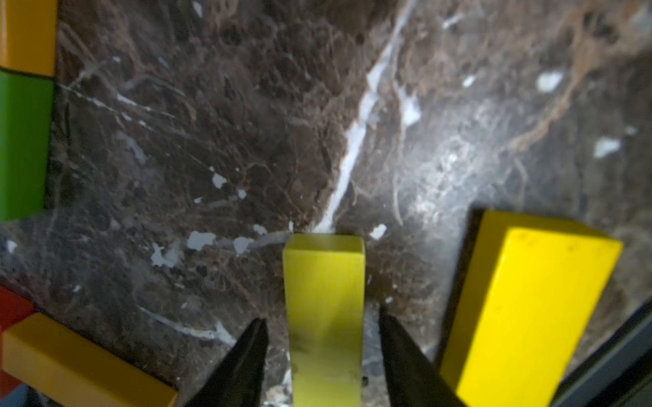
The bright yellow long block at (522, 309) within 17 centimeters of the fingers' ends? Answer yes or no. yes
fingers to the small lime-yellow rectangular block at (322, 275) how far 3.1 centimeters
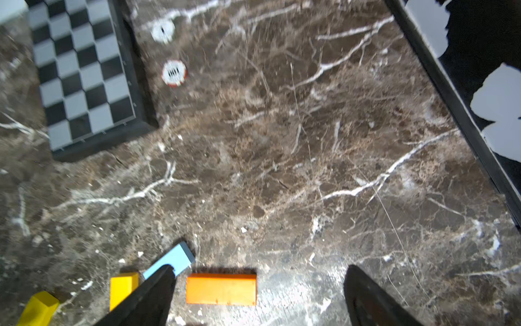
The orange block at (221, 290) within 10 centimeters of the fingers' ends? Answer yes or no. no
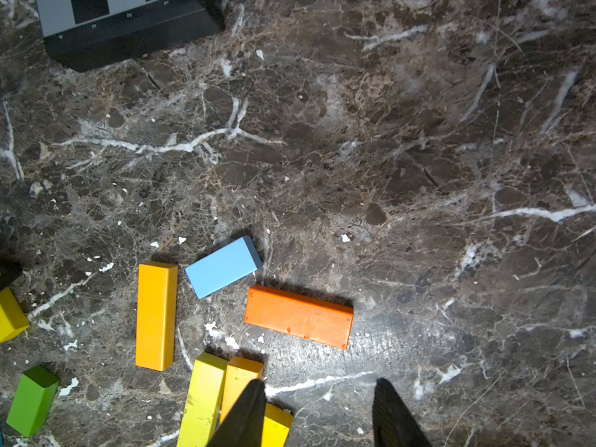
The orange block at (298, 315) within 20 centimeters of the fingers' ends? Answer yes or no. yes
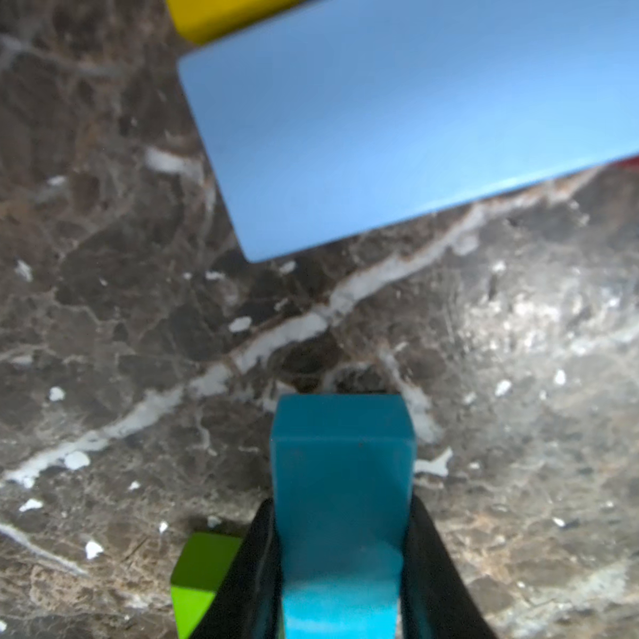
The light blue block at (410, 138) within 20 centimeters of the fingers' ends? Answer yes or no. yes
